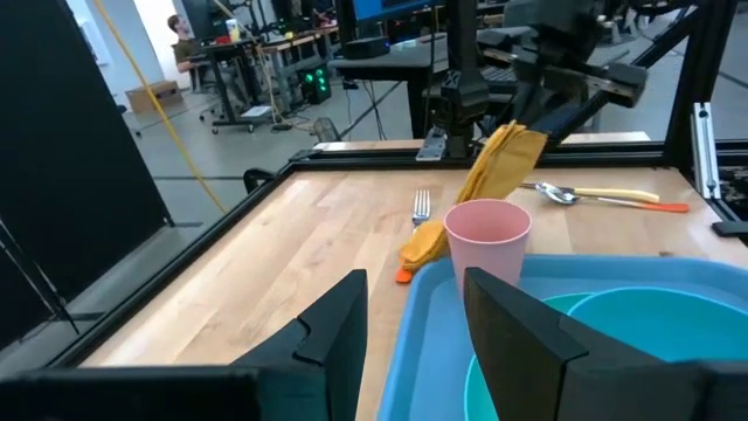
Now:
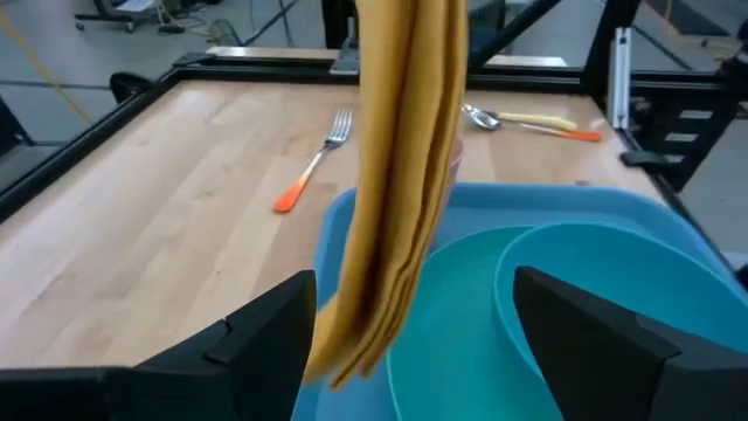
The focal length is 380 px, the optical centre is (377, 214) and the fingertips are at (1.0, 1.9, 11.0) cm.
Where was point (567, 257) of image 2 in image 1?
[635, 321]
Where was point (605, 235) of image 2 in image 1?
[674, 300]
